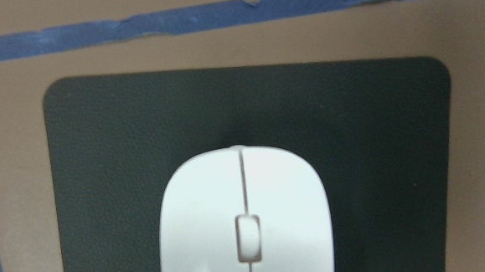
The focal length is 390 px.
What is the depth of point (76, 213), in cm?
16.4
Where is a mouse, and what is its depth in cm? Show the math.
Location: (247, 254)
Edges: (160, 257), (332, 257)
Size in the image = 332 − 160 = 172 px
Real size ≈ 5.7 cm
Depth = focal length × real size ÷ size in the image = 390 × 5.7 ÷ 172 = 12.9 cm
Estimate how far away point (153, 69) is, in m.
0.157
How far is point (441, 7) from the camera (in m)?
0.156
